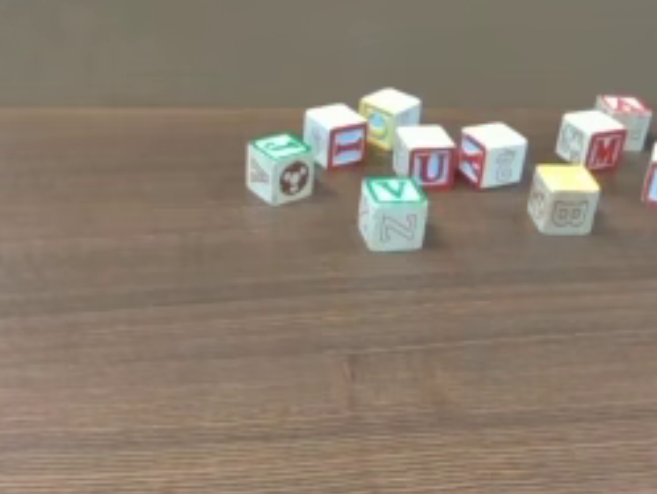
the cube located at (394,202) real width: 36 millimeters
